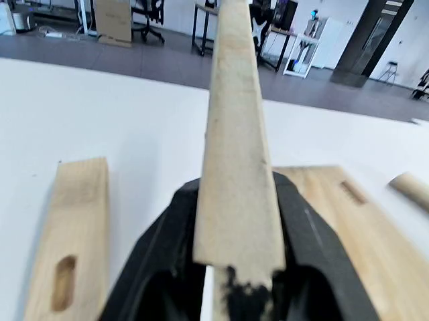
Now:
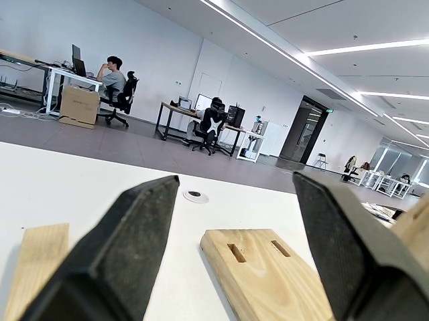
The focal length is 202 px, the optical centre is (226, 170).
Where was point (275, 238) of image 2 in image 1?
[345, 177]
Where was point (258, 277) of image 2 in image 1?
hidden
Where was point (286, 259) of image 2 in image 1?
[359, 207]
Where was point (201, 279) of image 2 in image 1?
hidden
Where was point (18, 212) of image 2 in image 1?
[50, 146]
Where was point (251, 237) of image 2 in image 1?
[314, 176]
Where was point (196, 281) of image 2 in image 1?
hidden
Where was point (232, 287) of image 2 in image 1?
hidden
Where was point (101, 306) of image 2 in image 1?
on the gripper
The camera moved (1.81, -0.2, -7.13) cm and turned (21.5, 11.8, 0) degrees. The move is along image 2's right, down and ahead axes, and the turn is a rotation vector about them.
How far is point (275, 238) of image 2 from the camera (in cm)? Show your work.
Same point in image 1: (345, 177)
Lens distortion: small
Without the rotation = (345, 177) rotated by (-21.5, -11.8, 0) degrees = (301, 253)
Disparity in x = 301 - 275 = 26 px
Pixels from centre = 301 - 226 = 75 px
Depth = (focal length * move right - pixels from centre * move ahead) / disparity = (202 * 1.81 - 75 * (-7.13)) / 26 = (365.62 - (-534.75)) / 26 = 900.37 / 26 = 34.6 cm
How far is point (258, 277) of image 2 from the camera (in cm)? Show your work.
Same point in image 1: hidden, so can't triangulate
Estimated depth ~ 24.4 cm
